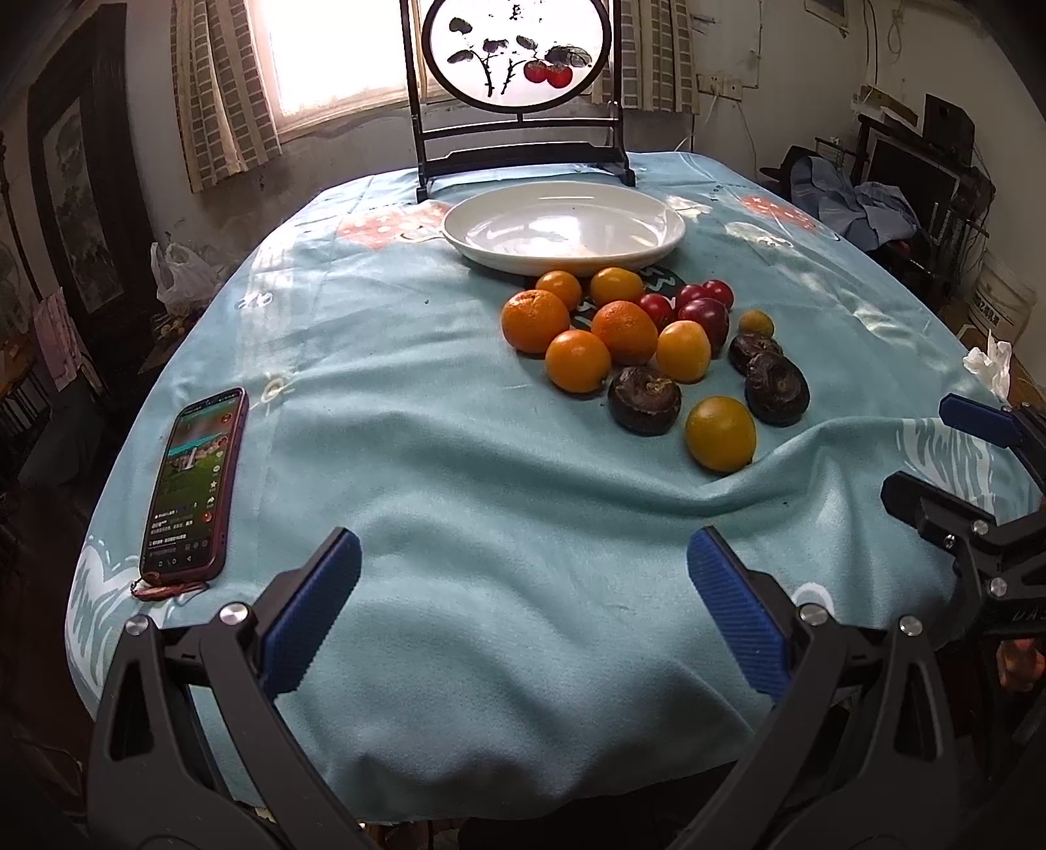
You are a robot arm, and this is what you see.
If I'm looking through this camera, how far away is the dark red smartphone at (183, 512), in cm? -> 18.2 centimeters
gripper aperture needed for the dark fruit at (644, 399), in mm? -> 42 millimeters
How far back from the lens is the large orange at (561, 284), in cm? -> 29.1 centimeters
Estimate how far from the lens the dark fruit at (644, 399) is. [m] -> 0.213 meters
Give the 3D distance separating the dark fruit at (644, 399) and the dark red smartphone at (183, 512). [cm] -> 29.4 centimeters
